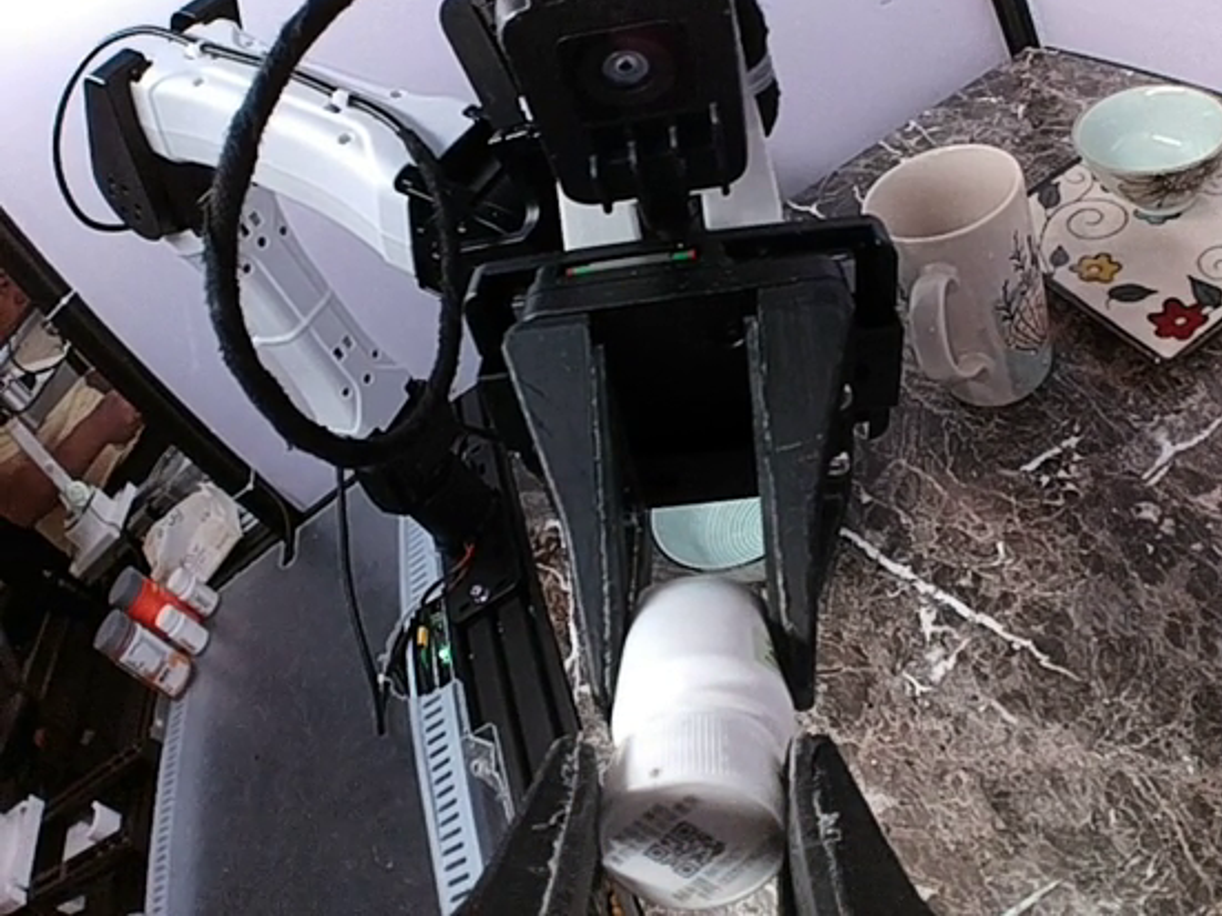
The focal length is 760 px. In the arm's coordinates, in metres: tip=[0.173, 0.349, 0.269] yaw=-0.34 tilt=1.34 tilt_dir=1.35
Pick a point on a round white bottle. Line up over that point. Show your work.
Round white bottle: at (701, 715)
Going straight down, the gripper lands at: (692, 771)
Gap right in the picture ≈ 0.006 m
Gap up in the picture ≈ 0.004 m
Picture right, in the arm's axes = (cos(yaw), sin(yaw)) = (cos(-0.34), sin(-0.34)) = (0.943, -0.333)
Picture up, in the arm's axes = (-sin(yaw), cos(yaw)) = (0.333, 0.943)
Move = gap right × picture right + gap up × picture up = 0.006 × (0.943, -0.333) + 0.004 × (0.333, 0.943) = (0.007, 0.002) m
New position = tip + move = (0.173, 0.349) + (0.007, 0.002) = (0.180, 0.351) m
Length of the move = √(0.007² + 0.002²) = 0.007 m
Already lined up (within 0.02 m)? 0.007 < 0.02, so yes
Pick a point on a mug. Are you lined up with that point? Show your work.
Mug: at (988, 282)
Going straight down, the gripper lands at: (692, 771)
Gap right in the picture ≈ 0.091 m
Gap up in the picture ≈ 0.280 m
Picture right, in the arm's axes = (cos(yaw), sin(yaw)) = (cos(-0.34), sin(-0.34)) = (0.943, -0.333)
Picture up, in the arm's axes = (-sin(yaw), cos(yaw)) = (0.333, 0.943)
Move = gap right × picture right + gap up × picture up = 0.091 × (0.943, -0.333) + 0.280 × (0.333, 0.943) = (0.179, 0.234) m
New position = tip + move = (0.173, 0.349) + (0.179, 0.234) = (0.352, 0.583) m
Length of the move = √(0.179² + 0.234²) = 0.295 m
Lined up (within 0.02 m)? 0.295 ≥ 0.02, so no
